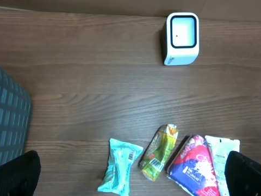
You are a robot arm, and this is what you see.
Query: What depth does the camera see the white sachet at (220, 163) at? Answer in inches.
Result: 17.5 inches
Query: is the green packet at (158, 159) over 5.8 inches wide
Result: nope
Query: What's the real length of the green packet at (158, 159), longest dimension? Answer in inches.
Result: 5.4 inches
